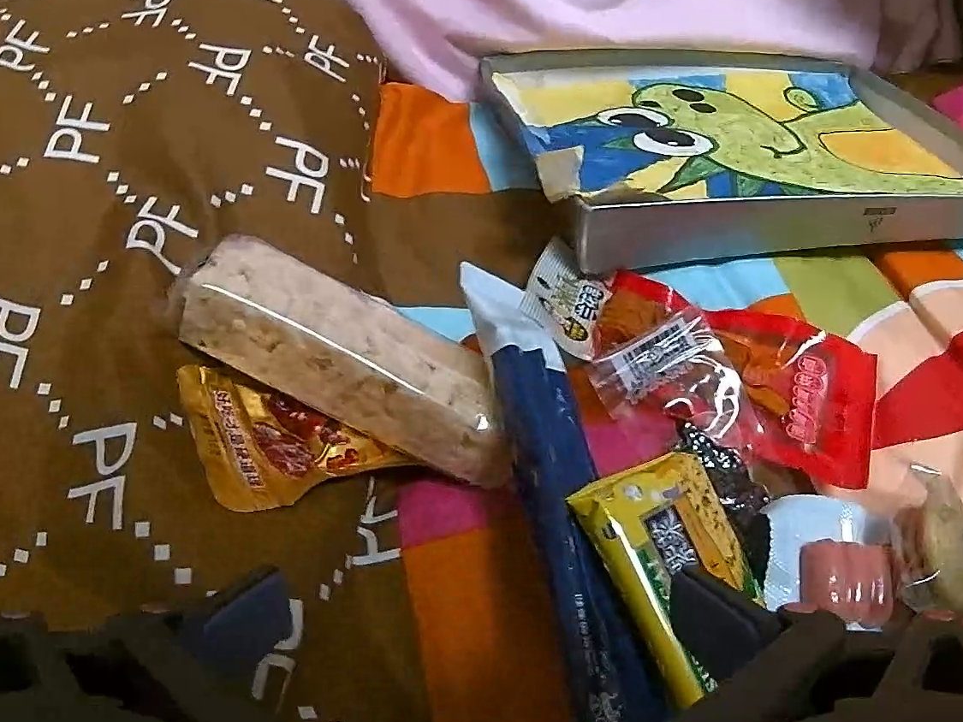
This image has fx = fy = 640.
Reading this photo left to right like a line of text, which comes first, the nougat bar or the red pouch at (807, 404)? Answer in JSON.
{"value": "the nougat bar"}

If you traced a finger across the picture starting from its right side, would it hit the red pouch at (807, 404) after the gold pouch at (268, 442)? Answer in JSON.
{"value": "no"}

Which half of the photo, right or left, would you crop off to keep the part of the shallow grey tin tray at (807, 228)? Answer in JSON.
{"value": "left"}

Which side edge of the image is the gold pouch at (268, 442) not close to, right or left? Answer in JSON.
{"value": "right"}

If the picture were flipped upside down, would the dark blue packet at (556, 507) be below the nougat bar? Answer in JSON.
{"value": "no"}

